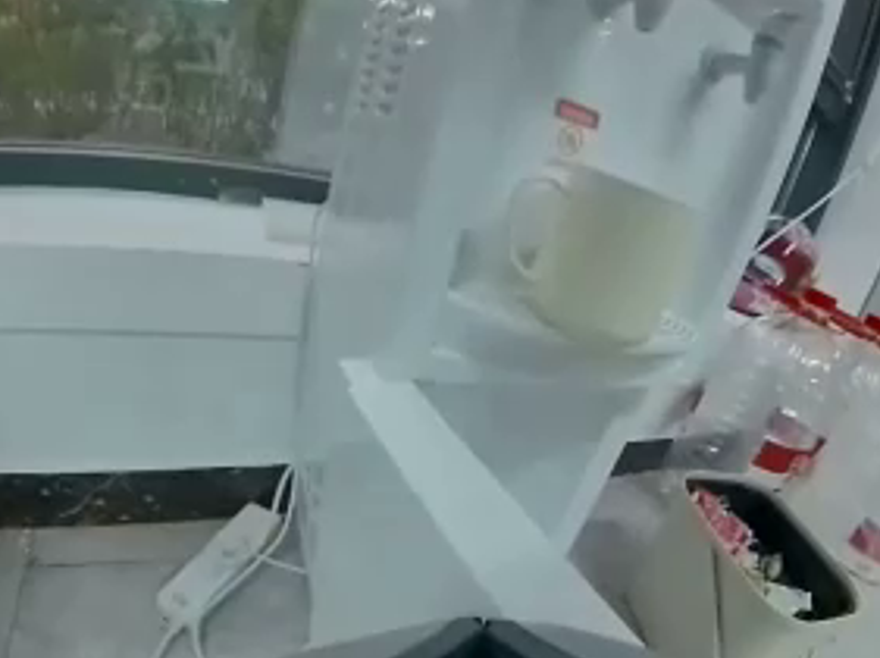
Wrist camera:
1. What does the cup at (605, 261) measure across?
The width across the cup at (605, 261) works out to 10.5 centimeters.
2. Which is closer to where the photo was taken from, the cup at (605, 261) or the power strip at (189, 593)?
From the camera's viewpoint, the closer of the cup at (605, 261) and the power strip at (189, 593) is the cup.
